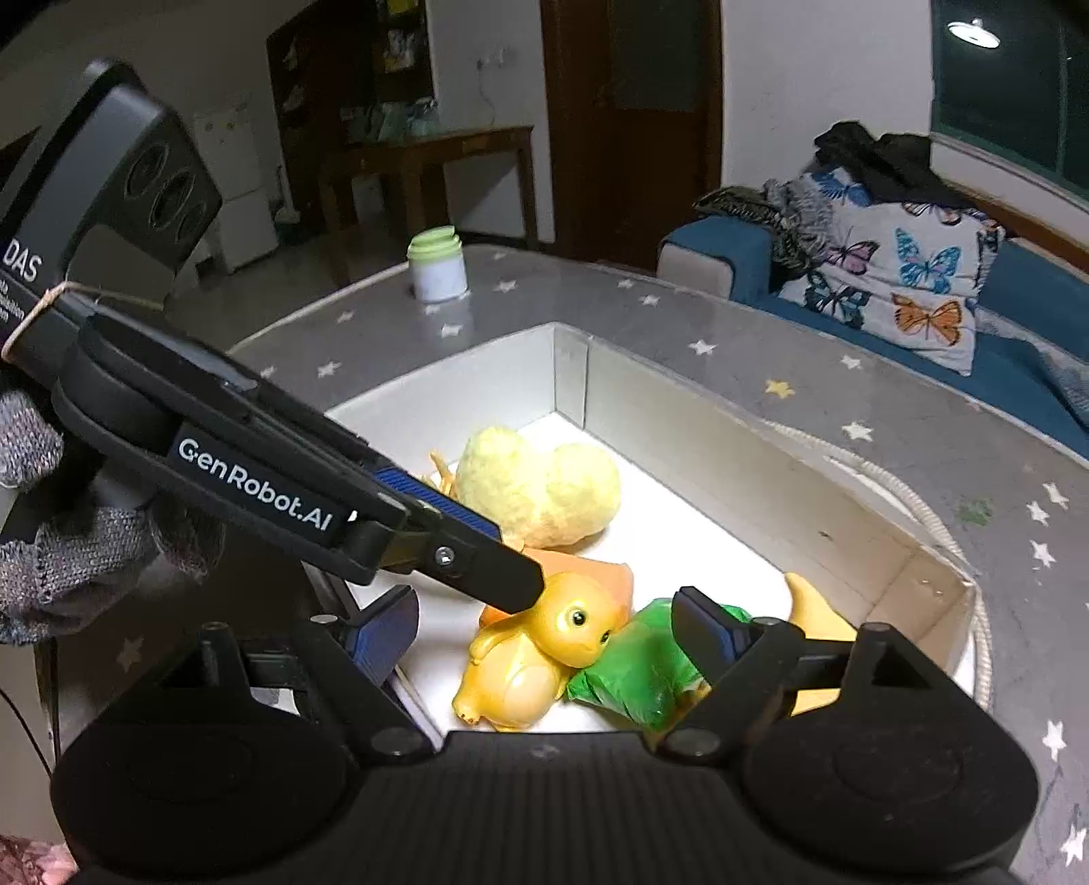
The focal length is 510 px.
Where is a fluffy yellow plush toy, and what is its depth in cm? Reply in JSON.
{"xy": [546, 499], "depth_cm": 22.9}
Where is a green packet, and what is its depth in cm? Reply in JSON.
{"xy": [640, 677], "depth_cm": 16.2}
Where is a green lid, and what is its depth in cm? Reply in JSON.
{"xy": [436, 244], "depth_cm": 50.3}
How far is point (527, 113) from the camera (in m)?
1.977
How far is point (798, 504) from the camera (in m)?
0.214
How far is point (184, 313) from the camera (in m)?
2.779
